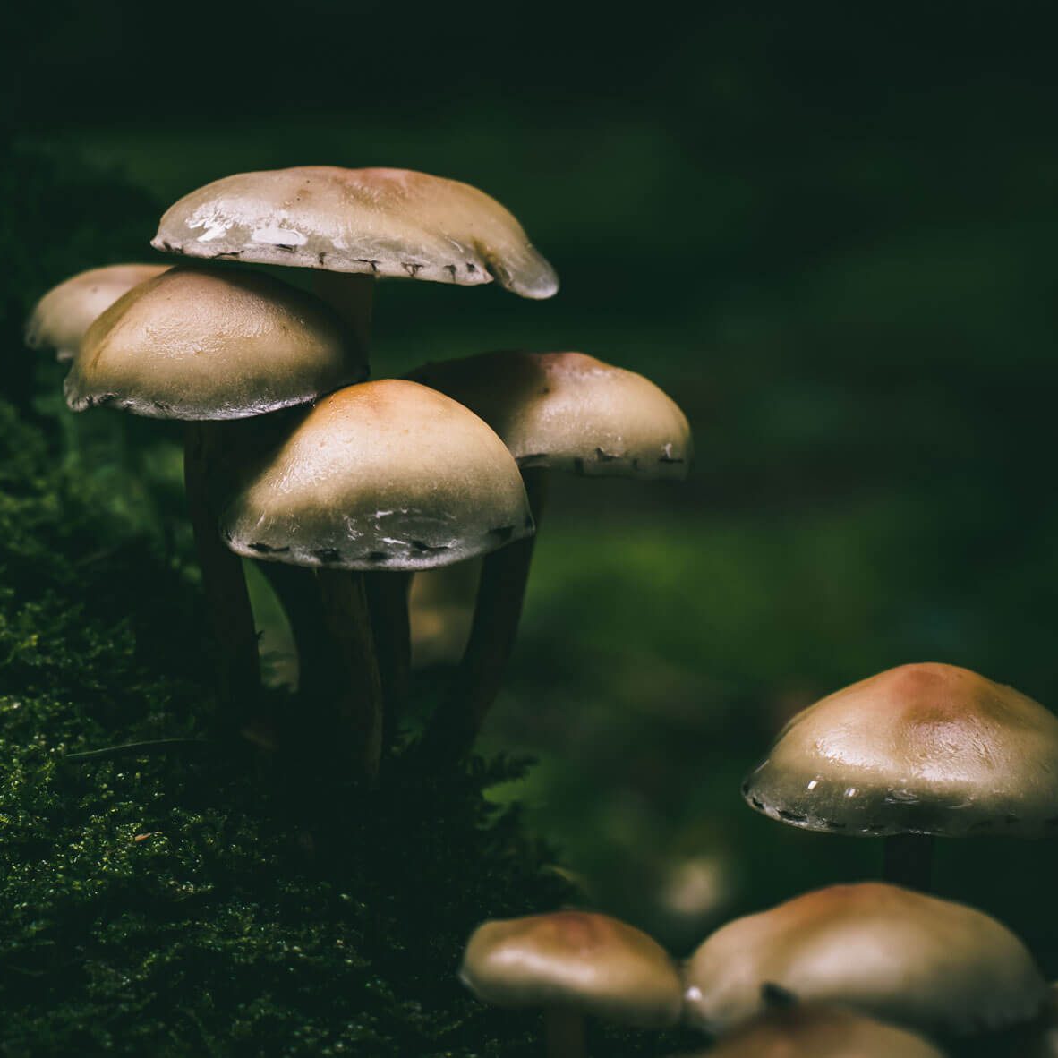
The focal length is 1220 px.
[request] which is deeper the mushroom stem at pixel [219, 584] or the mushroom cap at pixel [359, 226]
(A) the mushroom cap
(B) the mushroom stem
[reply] (B)
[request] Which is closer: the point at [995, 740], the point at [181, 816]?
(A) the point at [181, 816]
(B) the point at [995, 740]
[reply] (B)
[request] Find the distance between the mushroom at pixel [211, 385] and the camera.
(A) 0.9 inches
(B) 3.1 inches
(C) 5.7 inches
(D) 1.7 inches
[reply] (C)
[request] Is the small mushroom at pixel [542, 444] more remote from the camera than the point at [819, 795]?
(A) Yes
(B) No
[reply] (A)
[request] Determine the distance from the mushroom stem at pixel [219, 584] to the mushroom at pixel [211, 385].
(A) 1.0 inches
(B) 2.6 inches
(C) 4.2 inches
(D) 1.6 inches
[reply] (D)
